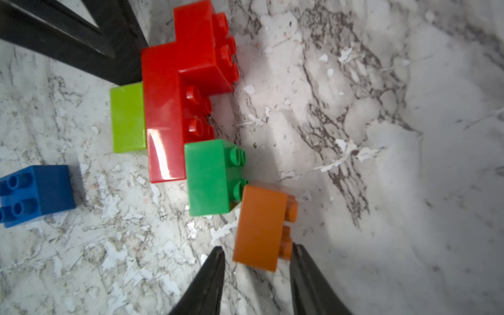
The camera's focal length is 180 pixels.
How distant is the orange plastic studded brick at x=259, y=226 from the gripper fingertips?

3.0 cm

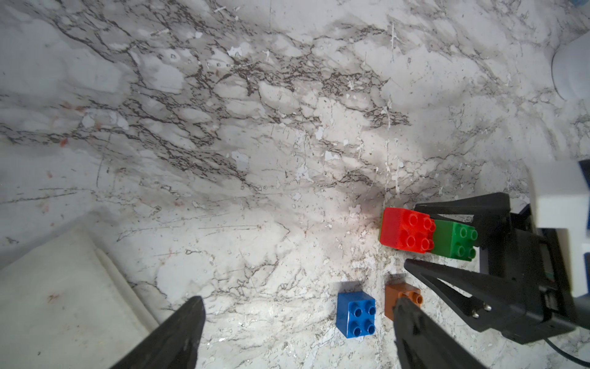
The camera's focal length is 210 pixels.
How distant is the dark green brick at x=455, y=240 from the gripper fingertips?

16.7 cm

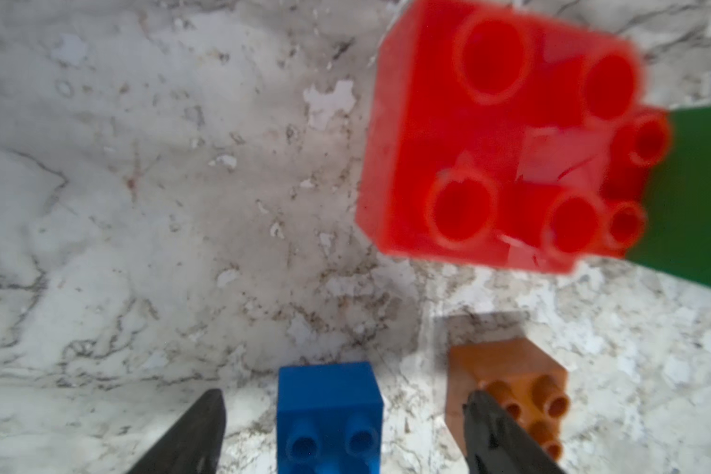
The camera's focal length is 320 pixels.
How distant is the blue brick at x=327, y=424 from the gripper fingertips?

0.7 cm

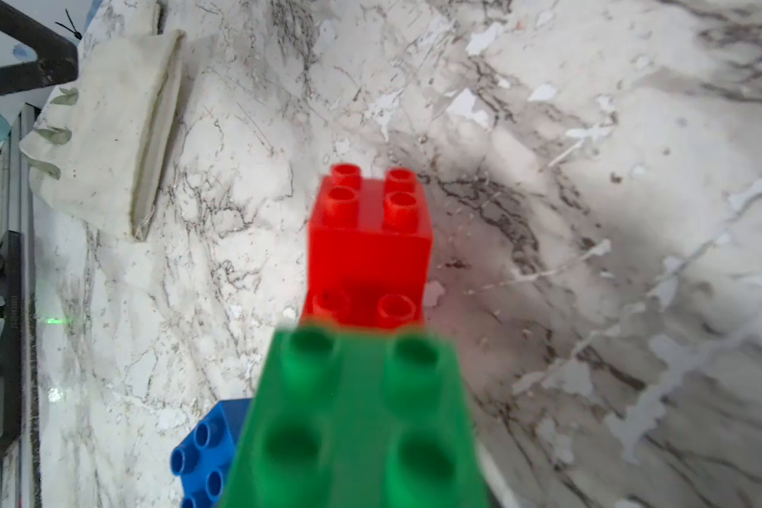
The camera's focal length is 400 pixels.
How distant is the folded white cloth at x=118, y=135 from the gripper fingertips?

28.7 cm

